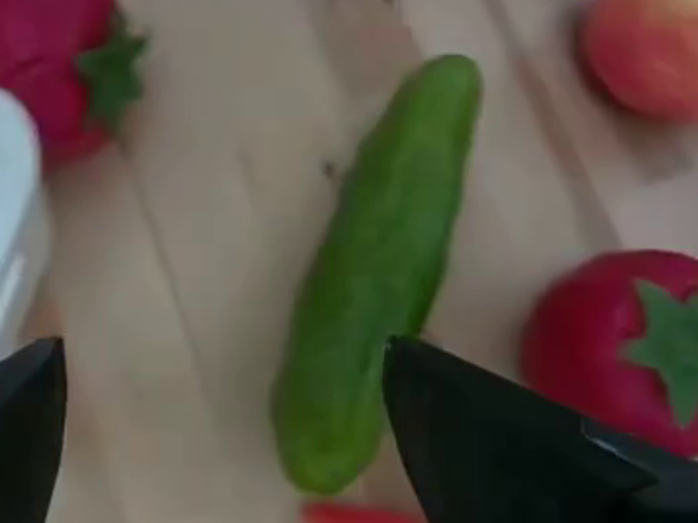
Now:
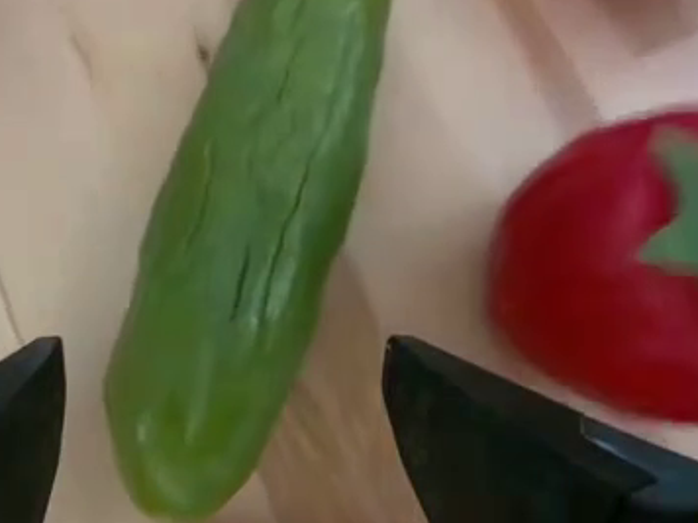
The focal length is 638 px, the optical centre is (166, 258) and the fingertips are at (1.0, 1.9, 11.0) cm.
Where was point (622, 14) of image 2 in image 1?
[637, 153]
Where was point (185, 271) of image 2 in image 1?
[326, 340]
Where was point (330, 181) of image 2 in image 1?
[425, 285]
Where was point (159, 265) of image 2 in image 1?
[311, 335]
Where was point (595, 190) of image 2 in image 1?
[595, 305]
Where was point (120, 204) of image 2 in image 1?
[270, 280]
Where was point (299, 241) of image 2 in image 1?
[406, 323]
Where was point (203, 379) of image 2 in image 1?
[341, 412]
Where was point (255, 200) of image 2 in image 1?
[377, 297]
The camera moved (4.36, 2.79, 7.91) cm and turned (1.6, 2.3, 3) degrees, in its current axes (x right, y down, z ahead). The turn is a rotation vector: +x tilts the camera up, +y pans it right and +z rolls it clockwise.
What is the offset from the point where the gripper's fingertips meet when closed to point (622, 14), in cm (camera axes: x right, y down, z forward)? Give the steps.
Match in image 1: (637, 153)
Lens distortion: small
Corrected for the turn = (637, 153) rotated by (-1.6, -2.3, -3) degrees = (591, 151)
Shift in y = 151 - 14 = 137 px
Pixels from centre = 151 - 258 = -107 px
Depth = (focal length * move down - pixels from centre * move ahead) / shift = (638 * 2.79 - (-107) * 7.91) / 137 = (1780.02 - (-846.37)) / 137 = 2626.39 / 137 = 19.2 cm
Right of the camera ≈ 13.9 cm
Down from the camera ≈ -7.5 cm
From the fingertips = (right, down, depth) - fingertips = (13.9, -7.5, 19.2) - (1.0, 1.9, 11.0) = (12.9, -9.4, 8.2) cm
Between the fingers? no
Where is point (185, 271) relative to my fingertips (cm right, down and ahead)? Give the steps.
Match in image 1: (326, 340)
Lens distortion: small
Corrected for the turn = (326, 340) rotated by (-1.6, -2.3, -3) degrees = (304, 350)
Shift in x = 304 - 185 = 119 px
Pixels from centre = 304 - 166 = 138 px
Depth = (focal length * move right - pixels from centre * move ahead) / shift = (638 * 4.36 - 138 * 7.91) / 119 = (2781.68 - 1091.58) / 119 = 1690.1 / 119 = 14.2 cm
Right of the camera = (x - centre x) * depth / focal length = (185 - 166) * 14.2 / 638 = 0.4 cm
Down from the camera = (y - centre y) * depth / focal length = (271 - 258) * 14.2 / 638 = 0.3 cm
From the fingertips = (right, down, depth) - fingertips = (0.4, 0.3, 14.2) - (1.0, 1.9, 11.0) = (-0.6, -1.6, 3.2) cm
Between the fingers? no
